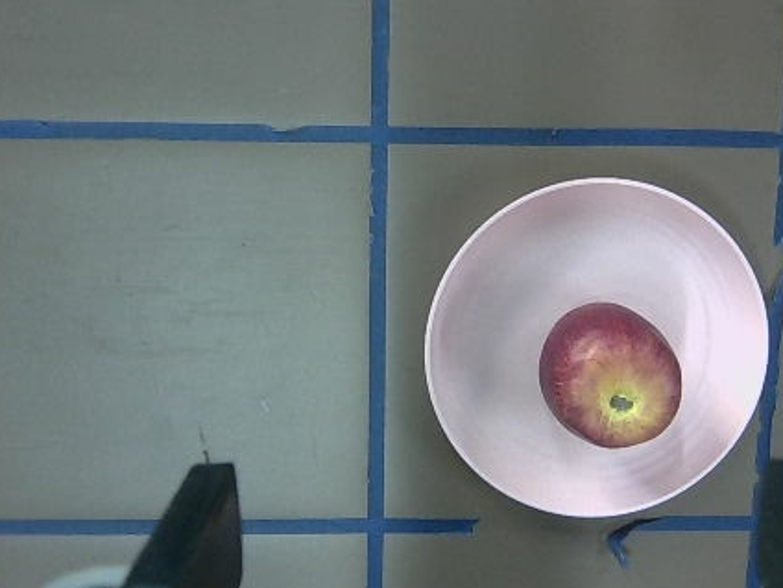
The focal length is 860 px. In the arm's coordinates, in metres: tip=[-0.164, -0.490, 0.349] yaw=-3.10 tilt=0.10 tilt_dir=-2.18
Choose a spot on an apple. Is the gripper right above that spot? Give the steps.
Apple: at (610, 372)
Where the gripper would land: (431, 265)
Gap right in the image ≈ 0.087 m
Gap up in the image ≈ -0.049 m
Image right, in the arm's axes = (cos(yaw), sin(yaw)) = (cos(-3.10), sin(-3.10)) = (-0.999, -0.042)
Image up, in the arm's axes = (-sin(yaw), cos(yaw)) = (0.042, -0.999)
Move = gap right * image right + gap up * image up = 0.087 * (-0.999, -0.042) + (-0.049) * (0.042, -0.999) = (-0.089, 0.045) m
Goal = tip + move = (-0.164, -0.490) + (-0.089, 0.045) = (-0.253, -0.445) m
Length of the move = sqrt((-0.089)^2 + 0.045^2) = 0.100 m
Lined up (within 0.02 m)? 0.100 >= 0.02, so no
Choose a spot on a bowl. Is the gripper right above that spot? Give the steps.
Bowl: at (614, 239)
Where the gripper would land: (431, 265)
Gap right in the image ≈ 0.105 m
Gap up in the image ≈ 0.013 m
Image right, in the arm's axes = (cos(yaw), sin(yaw)) = (cos(-3.10), sin(-3.10)) = (-0.999, -0.042)
Image up, in the arm's axes = (-sin(yaw), cos(yaw)) = (0.042, -0.999)
Move = gap right * image right + gap up * image up = 0.105 * (-0.999, -0.042) + 0.013 * (0.042, -0.999) = (-0.104, -0.017) m
Goal = tip + move = (-0.164, -0.490) + (-0.104, -0.017) = (-0.268, -0.507) m
Length of the move = sqrt((-0.104)^2 + (-0.017)^2) = 0.105 m
Lined up (within 0.02 m)? 0.105 >= 0.02, so no
